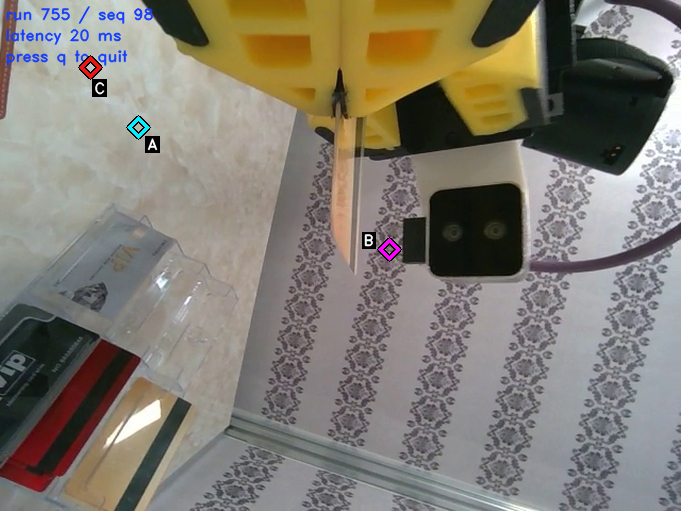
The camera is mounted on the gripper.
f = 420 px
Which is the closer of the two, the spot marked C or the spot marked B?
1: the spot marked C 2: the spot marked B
1
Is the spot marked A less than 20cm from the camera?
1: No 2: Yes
1
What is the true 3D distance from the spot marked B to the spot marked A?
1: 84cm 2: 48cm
2
